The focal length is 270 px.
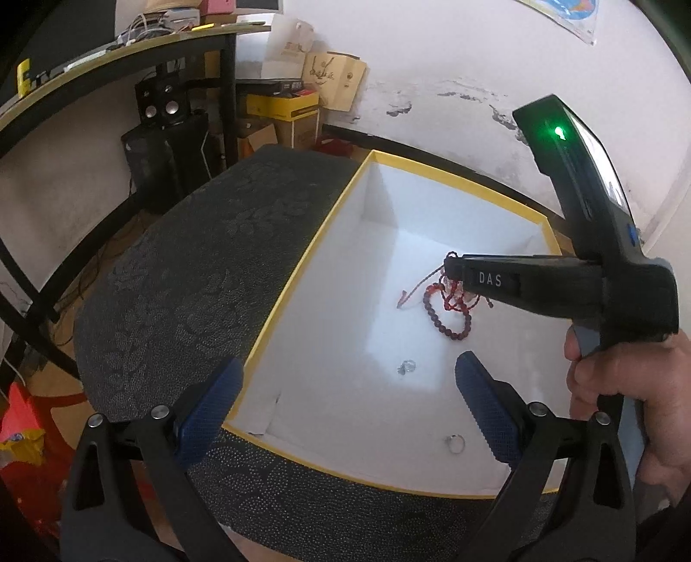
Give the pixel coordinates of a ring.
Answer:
(454,442)

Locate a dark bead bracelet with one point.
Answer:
[448, 319]

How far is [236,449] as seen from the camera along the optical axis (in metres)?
0.170

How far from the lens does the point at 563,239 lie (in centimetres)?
129.4

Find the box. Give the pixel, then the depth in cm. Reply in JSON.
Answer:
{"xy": [297, 276], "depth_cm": 16.6}

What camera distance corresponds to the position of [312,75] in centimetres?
115.4

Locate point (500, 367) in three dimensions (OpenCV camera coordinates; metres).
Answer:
(0.170, 0.096, 0.245)

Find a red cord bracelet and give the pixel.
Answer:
(451, 294)

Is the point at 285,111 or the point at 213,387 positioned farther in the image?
the point at 285,111

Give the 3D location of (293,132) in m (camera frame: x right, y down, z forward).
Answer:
(-0.256, -0.712, 1.130)

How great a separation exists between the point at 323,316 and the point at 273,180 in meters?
0.268

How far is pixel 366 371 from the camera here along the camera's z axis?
23.2 centimetres

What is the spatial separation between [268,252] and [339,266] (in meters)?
0.088

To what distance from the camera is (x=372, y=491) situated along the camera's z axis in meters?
0.162

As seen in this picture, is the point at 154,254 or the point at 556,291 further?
the point at 154,254

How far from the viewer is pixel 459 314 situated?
0.283m

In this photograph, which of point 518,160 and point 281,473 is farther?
point 518,160

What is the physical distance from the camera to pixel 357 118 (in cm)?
141.9

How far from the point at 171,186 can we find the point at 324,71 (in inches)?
39.59

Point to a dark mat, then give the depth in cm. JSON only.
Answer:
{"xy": [190, 276], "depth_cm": 27.0}

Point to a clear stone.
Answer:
(406,367)

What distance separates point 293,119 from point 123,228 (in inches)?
36.50

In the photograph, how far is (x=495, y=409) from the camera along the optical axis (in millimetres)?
69
